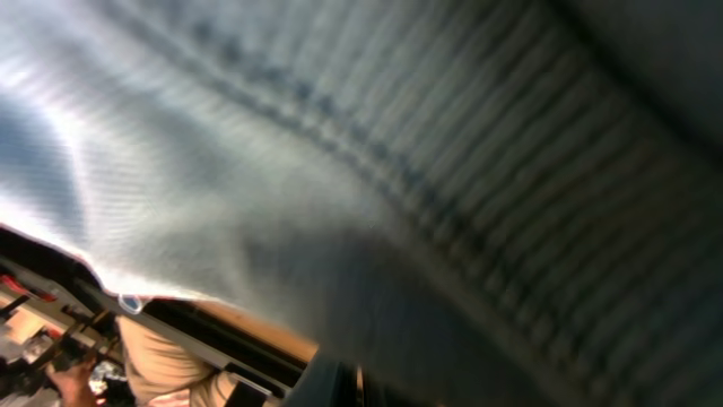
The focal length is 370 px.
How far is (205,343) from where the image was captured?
0.262 metres

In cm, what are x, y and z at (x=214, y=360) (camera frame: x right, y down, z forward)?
(-10.7, 11.7, 27.0)

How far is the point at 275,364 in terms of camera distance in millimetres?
257

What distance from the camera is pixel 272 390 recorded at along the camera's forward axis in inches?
10.08

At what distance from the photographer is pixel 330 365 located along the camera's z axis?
6.6 centimetres

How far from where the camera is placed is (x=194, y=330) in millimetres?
264

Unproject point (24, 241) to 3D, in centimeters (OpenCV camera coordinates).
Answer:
(-24.7, 2.9, 26.9)

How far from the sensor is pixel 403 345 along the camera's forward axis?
8.3cm

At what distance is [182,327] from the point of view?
26.5 centimetres

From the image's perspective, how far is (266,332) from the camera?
0.247m

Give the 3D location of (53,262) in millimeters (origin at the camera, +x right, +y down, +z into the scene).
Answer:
(-227, 45, 271)

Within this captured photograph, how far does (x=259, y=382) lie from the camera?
0.847 feet
